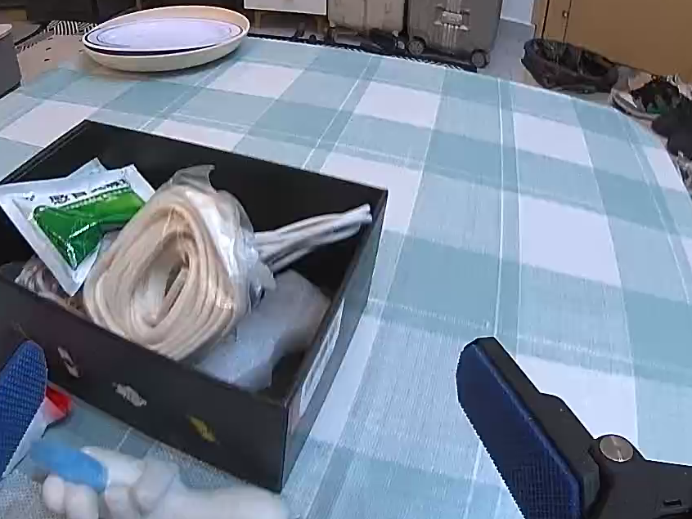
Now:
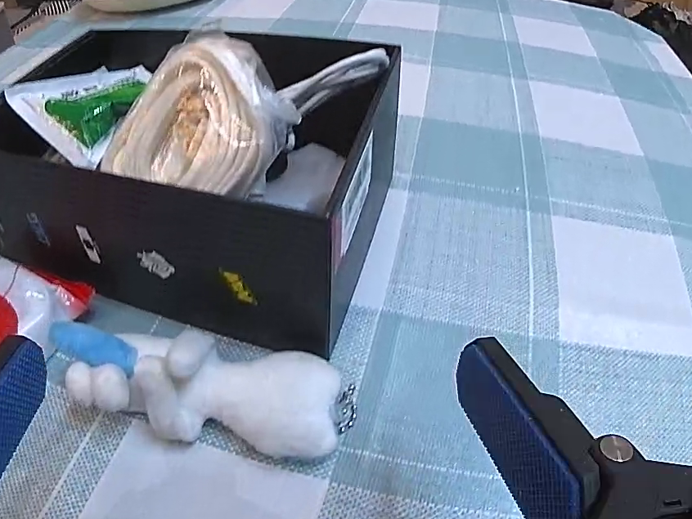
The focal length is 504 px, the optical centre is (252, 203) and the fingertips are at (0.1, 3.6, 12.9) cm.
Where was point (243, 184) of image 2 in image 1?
[215, 339]
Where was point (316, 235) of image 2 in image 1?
[275, 414]
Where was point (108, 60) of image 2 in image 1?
[101, 153]
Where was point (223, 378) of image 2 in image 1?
[183, 507]
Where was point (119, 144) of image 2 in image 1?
[102, 267]
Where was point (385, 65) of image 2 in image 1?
[368, 223]
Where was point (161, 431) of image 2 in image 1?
out of view
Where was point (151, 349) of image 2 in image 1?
[121, 472]
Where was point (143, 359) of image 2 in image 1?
[112, 485]
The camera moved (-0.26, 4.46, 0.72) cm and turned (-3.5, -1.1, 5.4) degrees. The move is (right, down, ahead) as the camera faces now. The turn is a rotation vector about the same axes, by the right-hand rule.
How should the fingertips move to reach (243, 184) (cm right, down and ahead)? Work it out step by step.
Same point in image 1: (215, 339)
Lens distortion: small
With the camera's turn undone = (215, 339) rotated by (3.5, 1.1, -5.4) degrees = (236, 309)
Parallax in y = 309 − 184 = 125 px
Pixels from centre = 309 − 203 = 106 px
Depth = (focal length × move down − pixels from centre × move ahead) / parallax = (504 × 4.46 − 106 × 0.72) / 125 = (2247.84 − 76.32) / 125 = 2171.52 / 125 = 17.4 cm
Right of the camera = (x − centre x) × depth / focal length = (243 − 252) × 17.4 / 504 = -0.3 cm
Down from the camera = (y − centre y) × depth / focal length = (184 − 203) × 17.4 / 504 = -0.7 cm
Offset = (right, down, depth) − fingertips = (-0.3, -0.7, 17.4) − (0.1, 3.6, 12.9) = (-0.4, -4.3, 4.5) cm
If I closed now, would that point be between the fingertips? no
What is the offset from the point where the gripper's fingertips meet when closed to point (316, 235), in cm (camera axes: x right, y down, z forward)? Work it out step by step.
Same point in image 1: (275, 414)
Lens distortion: too large to triangulate
Depth by eye ≈ 13.6 cm
Right of the camera = (x − centre x) × depth / focal length = (316 − 252) × 13.6 / 504 = 1.7 cm
Down from the camera = (y − centre y) × depth / focal length = (235 − 203) × 13.6 / 504 = 0.9 cm
Offset = (right, down, depth) − fingertips = (1.7, 0.9, 13.6) − (0.1, 3.6, 12.9) = (1.6, -2.7, 0.7) cm
If I closed now, would that point be between the fingertips? no
